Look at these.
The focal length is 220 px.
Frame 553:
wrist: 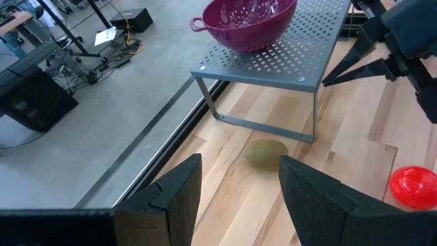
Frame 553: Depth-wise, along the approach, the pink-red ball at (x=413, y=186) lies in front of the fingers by 13.5 centimeters.
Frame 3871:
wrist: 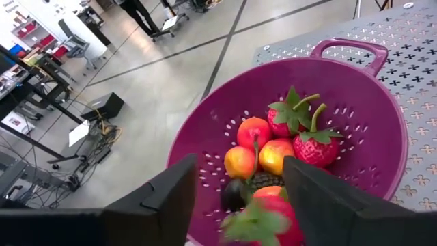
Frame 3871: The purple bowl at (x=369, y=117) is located 8.9 centimeters from the end effector's fingertips.
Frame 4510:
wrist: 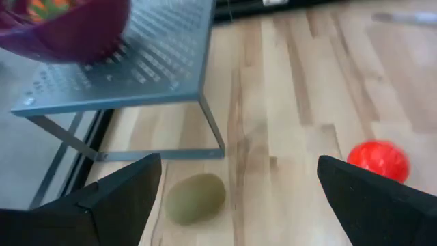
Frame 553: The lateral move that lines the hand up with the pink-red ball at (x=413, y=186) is 23.0 centimeters to the right.
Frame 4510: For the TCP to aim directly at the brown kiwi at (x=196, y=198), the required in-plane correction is 3.6 centimeters to the left and 9.8 centimeters down.
